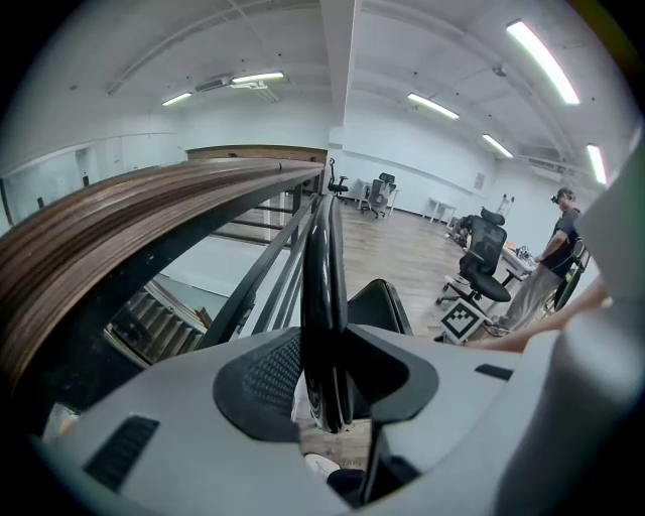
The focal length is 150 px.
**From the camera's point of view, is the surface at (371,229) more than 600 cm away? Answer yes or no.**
No.

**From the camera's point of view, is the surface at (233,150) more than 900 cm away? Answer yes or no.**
No.

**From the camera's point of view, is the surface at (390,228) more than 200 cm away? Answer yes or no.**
Yes.

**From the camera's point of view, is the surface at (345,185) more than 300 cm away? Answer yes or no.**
Yes.

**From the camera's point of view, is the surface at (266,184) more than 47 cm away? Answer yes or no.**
No.

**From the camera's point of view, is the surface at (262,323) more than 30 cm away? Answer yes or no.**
Yes.

